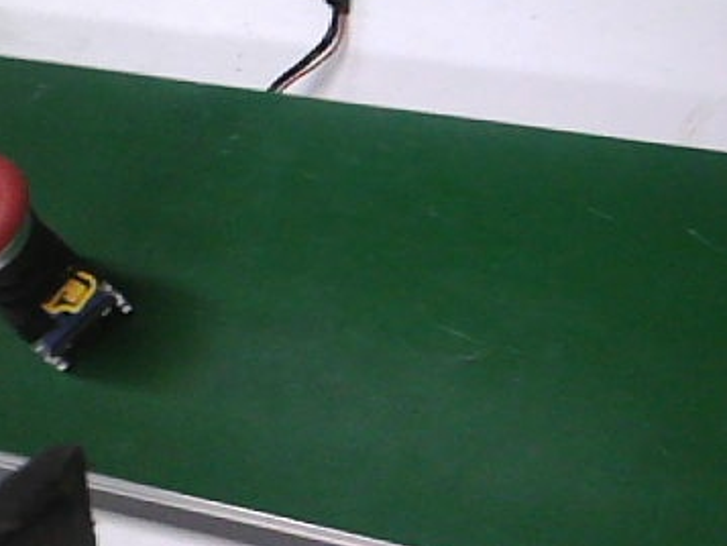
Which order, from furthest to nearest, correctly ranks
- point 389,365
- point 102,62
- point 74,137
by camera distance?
1. point 102,62
2. point 74,137
3. point 389,365

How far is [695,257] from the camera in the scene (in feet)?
1.019

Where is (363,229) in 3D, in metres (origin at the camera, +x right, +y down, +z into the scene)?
(0.000, -0.015, 0.335)

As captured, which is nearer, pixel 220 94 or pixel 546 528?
pixel 546 528

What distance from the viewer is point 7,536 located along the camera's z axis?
0.093 meters

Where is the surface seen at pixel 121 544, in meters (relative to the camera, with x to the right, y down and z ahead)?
(-0.088, 0.098, 0.374)

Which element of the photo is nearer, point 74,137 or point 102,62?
point 74,137

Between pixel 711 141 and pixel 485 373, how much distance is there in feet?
0.544

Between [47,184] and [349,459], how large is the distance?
0.498 ft

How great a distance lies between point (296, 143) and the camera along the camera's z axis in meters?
0.354

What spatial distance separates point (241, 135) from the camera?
35.9 centimetres

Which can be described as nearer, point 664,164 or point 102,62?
point 664,164

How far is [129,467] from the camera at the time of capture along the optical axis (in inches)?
12.33

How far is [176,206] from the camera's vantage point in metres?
0.351

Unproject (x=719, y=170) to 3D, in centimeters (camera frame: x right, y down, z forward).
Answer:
(11.6, -3.3, 32.1)

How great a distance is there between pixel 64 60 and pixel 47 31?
2.1 centimetres

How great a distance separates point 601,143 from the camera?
0.333 meters

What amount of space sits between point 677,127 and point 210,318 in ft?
0.689

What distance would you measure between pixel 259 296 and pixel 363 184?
5.2 cm

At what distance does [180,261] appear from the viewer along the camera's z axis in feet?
1.120

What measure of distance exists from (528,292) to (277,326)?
0.266 feet

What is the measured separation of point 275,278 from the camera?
33.3cm

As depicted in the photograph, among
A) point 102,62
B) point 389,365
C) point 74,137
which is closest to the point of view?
point 389,365
